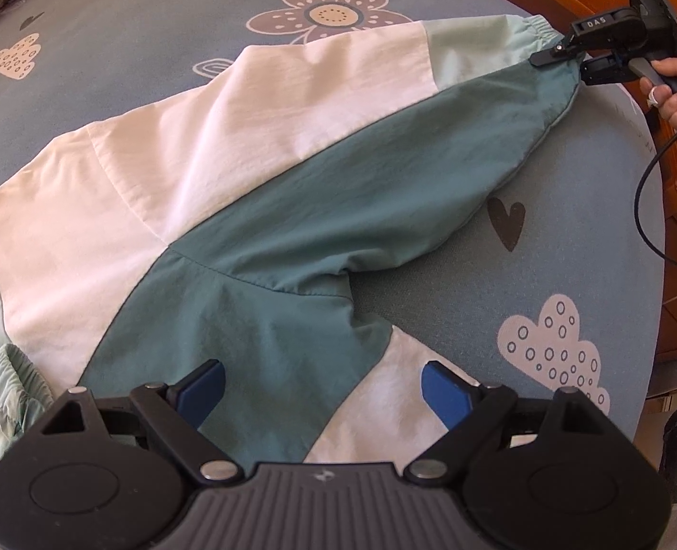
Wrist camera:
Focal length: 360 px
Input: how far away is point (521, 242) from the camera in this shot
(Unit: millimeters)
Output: About 228 mm
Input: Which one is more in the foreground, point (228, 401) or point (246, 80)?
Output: Point (228, 401)
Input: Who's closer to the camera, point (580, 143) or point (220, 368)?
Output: Point (220, 368)
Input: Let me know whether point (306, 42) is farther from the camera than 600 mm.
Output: No
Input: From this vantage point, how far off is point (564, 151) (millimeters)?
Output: About 273 mm
